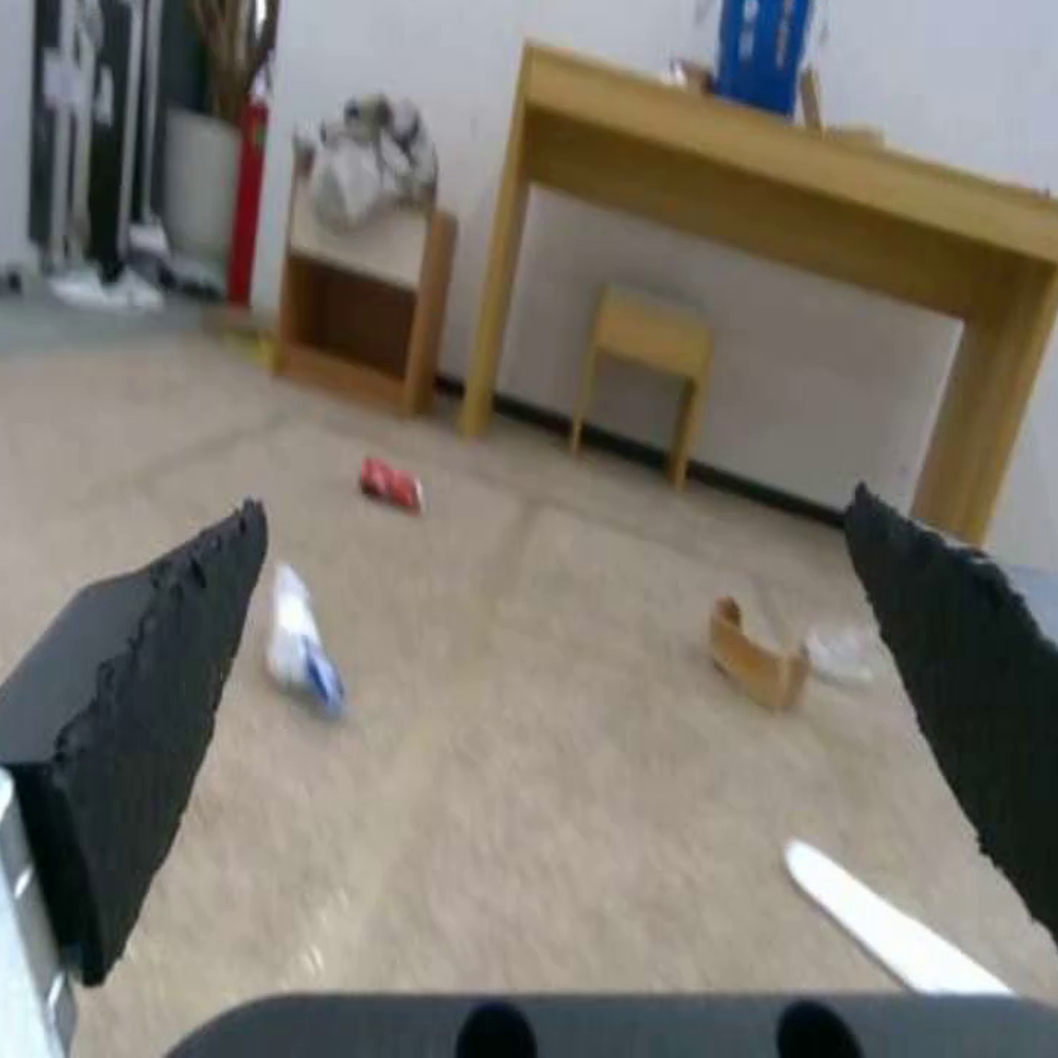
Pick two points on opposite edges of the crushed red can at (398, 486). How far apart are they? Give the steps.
Actual size ≈ 12.2 cm
Edge pixels: (361, 473), (422, 495)
Size in the image = √((422 - 361)² + (495 - 473)²) = 65 px
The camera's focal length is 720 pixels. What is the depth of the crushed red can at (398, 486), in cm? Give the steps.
Depth = focal length × actual size / size in the image = 720 × 12.2 / 65 = 135.1 cm
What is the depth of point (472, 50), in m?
2.259
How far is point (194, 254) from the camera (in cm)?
268.4
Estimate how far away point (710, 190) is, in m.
2.094
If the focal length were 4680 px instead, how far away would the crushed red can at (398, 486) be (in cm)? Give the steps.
Depth = focal length × actual size / size in the image = 4680 × 12.2 / 65 = 878.4 cm
